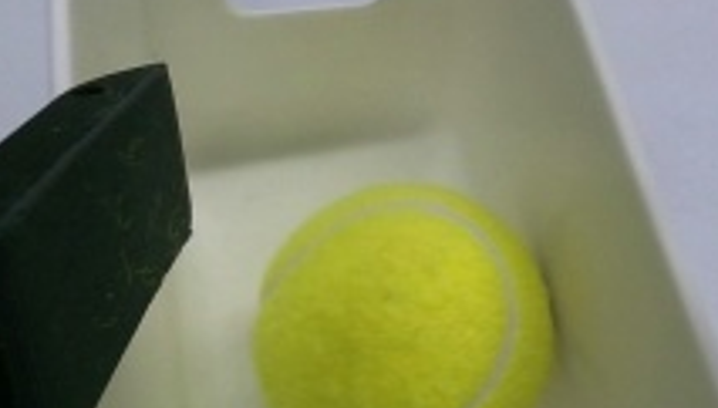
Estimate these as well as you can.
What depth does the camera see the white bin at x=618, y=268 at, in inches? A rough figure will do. Somewhere near 5 in.
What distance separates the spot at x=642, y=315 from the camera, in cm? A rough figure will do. Its depth is about 13 cm.
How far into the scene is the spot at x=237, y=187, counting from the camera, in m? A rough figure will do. Looks like 0.22 m.
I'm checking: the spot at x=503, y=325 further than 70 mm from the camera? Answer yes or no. yes
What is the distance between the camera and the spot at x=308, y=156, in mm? The camera is 225 mm from the spot at x=308, y=156.
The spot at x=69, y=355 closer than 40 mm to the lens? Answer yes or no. no
